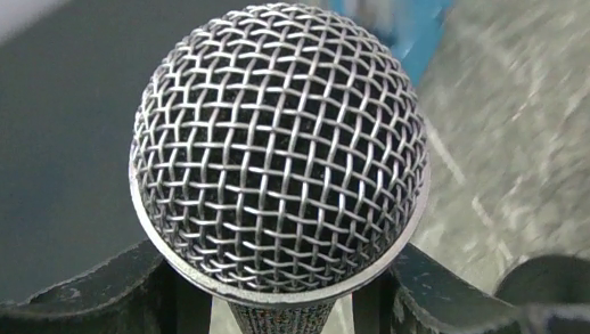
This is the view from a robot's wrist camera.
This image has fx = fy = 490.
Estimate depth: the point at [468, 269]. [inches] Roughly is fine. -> That's 16 inches.
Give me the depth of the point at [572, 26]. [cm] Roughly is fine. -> It's about 42 centimeters away.
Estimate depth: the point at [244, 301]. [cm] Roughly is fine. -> About 9 centimeters from the camera.
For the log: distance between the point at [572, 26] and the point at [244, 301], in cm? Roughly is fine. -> That's roughly 44 centimeters.
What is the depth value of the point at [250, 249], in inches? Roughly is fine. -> That's 3 inches.
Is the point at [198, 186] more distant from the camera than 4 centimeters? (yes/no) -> yes
